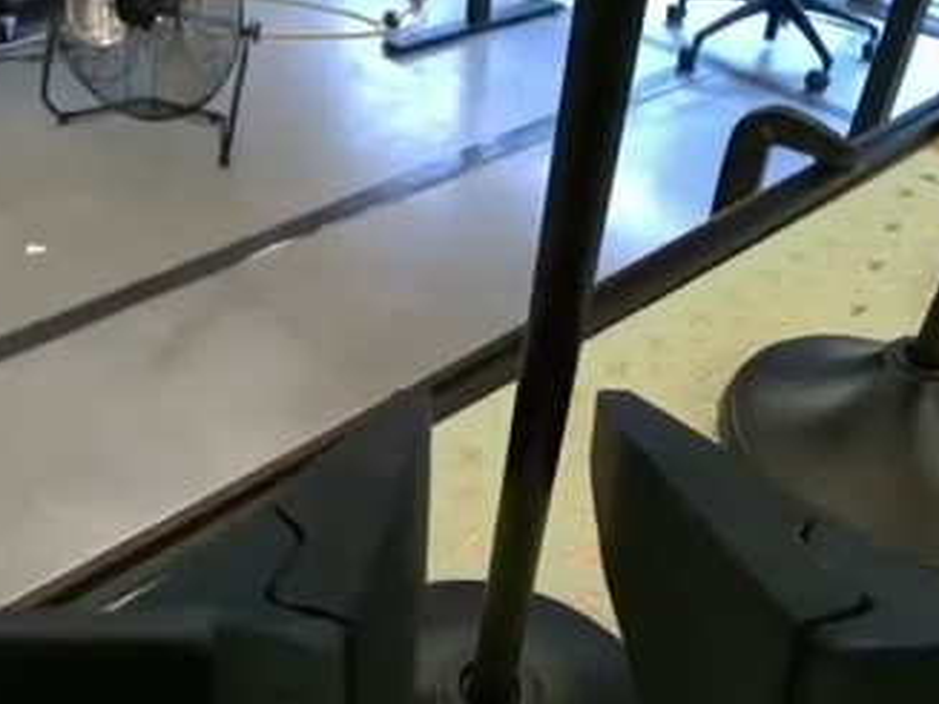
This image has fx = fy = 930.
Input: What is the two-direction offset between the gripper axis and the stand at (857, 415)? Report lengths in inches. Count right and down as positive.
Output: 3.3, 1.7
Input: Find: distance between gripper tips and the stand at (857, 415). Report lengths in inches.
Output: 5.0
